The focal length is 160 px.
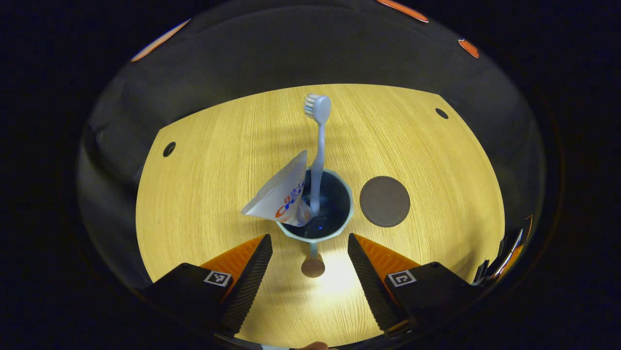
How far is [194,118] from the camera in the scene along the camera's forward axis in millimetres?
408

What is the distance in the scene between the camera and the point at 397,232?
10.09 inches

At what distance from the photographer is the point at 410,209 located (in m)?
0.274

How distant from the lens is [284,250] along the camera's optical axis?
257 millimetres

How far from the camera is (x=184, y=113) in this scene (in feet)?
1.210

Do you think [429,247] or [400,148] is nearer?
[429,247]

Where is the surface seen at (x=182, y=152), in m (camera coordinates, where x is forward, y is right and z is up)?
(0.370, -0.407, 0.093)

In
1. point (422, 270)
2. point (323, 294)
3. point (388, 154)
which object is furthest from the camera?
point (388, 154)

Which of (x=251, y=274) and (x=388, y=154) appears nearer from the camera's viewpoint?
(x=251, y=274)

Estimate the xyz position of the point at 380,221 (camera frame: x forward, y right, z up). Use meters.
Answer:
(0.266, 0.138, -0.095)

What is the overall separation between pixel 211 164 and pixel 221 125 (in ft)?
0.512

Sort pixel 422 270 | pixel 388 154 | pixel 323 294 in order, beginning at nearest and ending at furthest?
pixel 422 270, pixel 323 294, pixel 388 154

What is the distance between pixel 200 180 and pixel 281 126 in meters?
0.270

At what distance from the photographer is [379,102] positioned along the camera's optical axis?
416mm

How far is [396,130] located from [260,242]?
448 mm

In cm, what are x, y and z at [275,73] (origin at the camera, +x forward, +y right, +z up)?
(32.2, -8.9, 32.3)

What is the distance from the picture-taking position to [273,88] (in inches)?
15.13

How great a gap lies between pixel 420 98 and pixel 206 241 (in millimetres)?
883

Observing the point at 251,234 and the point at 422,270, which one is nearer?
the point at 422,270

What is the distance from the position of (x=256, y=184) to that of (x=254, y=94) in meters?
0.316

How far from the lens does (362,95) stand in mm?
416

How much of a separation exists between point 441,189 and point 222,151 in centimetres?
58.6

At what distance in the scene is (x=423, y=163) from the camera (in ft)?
1.078
